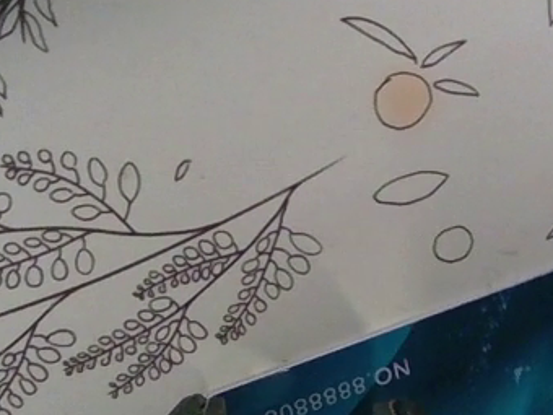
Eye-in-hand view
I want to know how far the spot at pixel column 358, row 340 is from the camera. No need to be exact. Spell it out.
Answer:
Four inches
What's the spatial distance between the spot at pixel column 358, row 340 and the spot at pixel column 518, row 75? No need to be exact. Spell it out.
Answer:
Two inches
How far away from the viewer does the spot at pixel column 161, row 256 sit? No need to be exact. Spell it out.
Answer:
Four inches
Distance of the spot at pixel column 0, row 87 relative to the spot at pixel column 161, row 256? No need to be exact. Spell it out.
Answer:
One inch
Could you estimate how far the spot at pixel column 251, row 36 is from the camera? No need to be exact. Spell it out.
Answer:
Three inches
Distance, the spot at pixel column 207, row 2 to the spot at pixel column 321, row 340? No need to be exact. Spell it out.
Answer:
Two inches
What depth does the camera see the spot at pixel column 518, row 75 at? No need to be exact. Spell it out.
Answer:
Four inches
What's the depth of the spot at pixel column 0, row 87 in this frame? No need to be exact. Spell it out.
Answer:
Three inches
